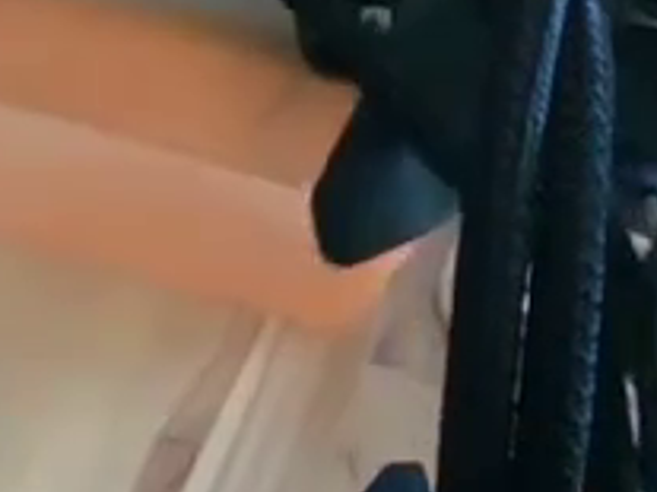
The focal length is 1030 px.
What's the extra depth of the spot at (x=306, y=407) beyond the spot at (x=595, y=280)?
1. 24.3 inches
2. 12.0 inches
2
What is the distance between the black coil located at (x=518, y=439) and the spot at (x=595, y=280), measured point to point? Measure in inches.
0.5 inches
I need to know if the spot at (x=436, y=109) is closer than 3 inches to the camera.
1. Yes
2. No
2
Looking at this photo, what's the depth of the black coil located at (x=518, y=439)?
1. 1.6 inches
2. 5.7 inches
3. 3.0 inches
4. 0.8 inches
3
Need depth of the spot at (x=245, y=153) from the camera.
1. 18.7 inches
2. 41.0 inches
1
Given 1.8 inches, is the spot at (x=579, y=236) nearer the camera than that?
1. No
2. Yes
1
